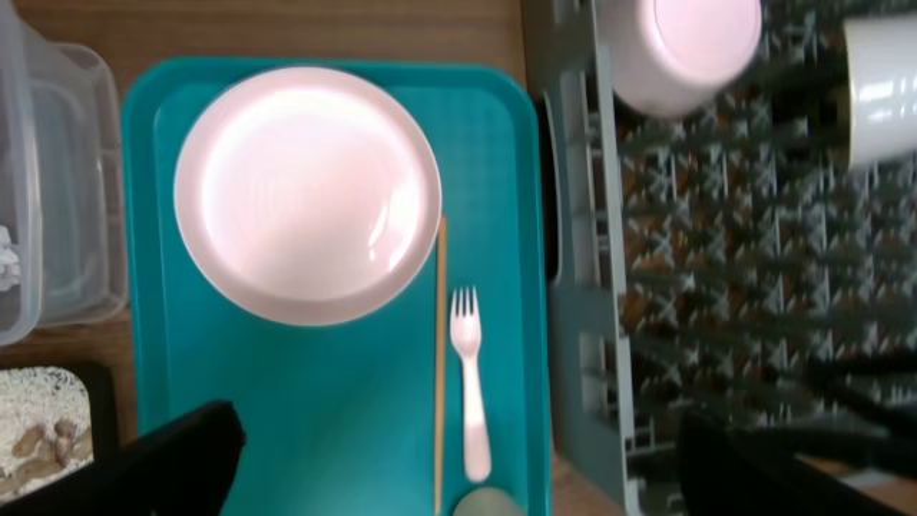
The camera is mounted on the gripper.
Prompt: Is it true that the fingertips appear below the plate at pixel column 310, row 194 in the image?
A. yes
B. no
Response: A. yes

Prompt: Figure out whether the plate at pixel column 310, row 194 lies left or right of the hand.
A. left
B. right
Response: A. left

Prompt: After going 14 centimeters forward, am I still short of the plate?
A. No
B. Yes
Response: B. Yes

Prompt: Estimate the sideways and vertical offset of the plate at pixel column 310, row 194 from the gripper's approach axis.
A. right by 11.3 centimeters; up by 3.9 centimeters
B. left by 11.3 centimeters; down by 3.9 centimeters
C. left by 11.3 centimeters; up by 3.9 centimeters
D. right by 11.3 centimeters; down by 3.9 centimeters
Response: B. left by 11.3 centimeters; down by 3.9 centimeters

